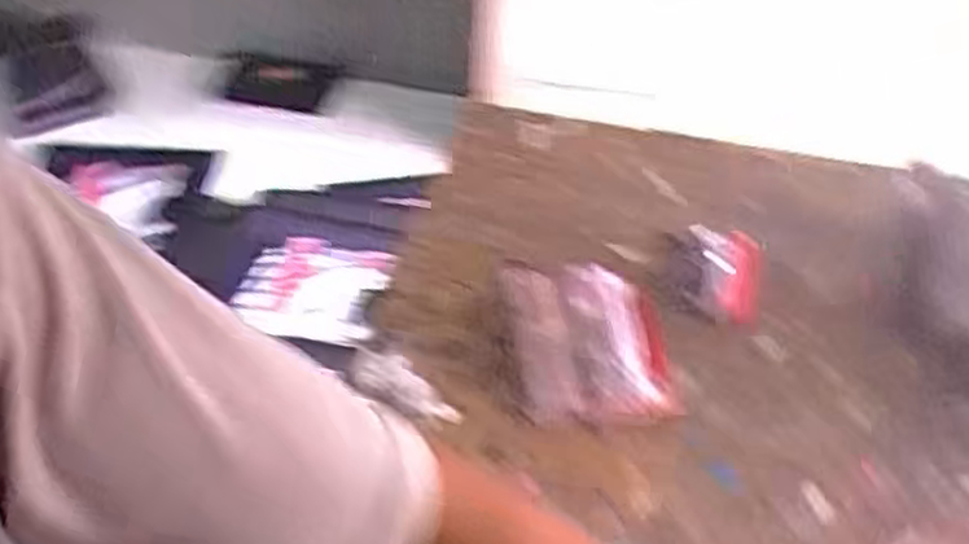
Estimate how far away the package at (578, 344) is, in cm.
68.8
